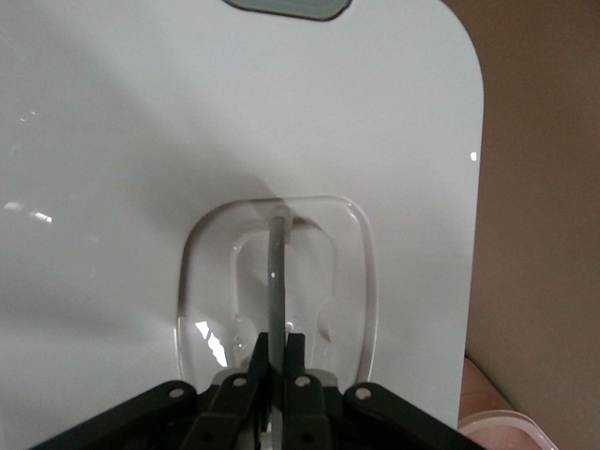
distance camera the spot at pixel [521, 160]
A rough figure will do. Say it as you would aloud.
Forty-three centimetres.
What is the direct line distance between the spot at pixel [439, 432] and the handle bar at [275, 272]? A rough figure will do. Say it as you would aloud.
Eight centimetres.
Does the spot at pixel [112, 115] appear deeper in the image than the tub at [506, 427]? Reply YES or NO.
NO.
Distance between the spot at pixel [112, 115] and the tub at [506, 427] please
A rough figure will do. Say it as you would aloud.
Forty-five centimetres.
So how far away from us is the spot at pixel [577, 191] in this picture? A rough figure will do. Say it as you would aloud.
Forty-five centimetres.
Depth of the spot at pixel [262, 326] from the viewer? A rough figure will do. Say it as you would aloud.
Sixteen centimetres.
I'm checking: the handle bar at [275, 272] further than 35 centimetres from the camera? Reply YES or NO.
NO.
